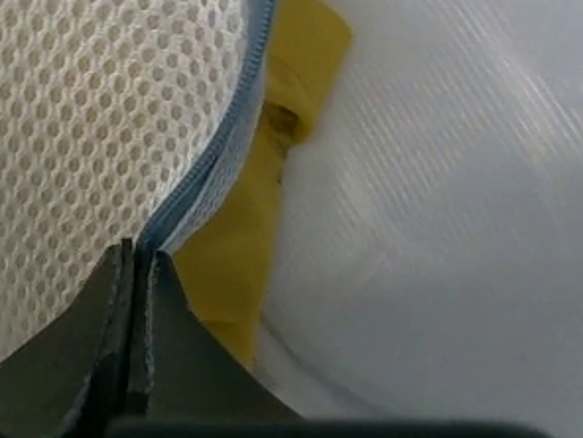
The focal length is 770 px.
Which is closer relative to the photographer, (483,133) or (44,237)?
(44,237)

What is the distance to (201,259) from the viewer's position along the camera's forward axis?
0.171m

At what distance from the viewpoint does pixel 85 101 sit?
13.7 centimetres

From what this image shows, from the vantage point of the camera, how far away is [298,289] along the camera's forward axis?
0.687 feet

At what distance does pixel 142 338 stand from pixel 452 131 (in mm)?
135

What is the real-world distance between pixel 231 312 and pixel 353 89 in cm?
7.0

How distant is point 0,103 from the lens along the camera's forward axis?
0.430 ft

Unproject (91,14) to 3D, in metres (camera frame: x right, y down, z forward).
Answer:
(-0.036, -0.037, 0.134)

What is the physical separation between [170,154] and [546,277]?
118 mm

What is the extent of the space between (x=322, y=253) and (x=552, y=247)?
60mm

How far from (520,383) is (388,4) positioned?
106mm

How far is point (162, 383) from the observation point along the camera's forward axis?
8.2 cm

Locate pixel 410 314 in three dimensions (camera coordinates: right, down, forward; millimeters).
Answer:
(31, 25, 213)

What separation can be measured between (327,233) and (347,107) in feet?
0.110

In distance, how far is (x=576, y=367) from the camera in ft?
0.712

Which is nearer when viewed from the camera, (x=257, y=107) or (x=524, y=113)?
(x=257, y=107)

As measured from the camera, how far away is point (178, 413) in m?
0.075

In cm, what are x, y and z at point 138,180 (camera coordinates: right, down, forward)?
(-2.8, -0.7, 14.1)

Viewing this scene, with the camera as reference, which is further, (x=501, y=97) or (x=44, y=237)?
(x=501, y=97)

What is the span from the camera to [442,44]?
8.32 inches

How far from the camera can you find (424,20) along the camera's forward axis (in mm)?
211
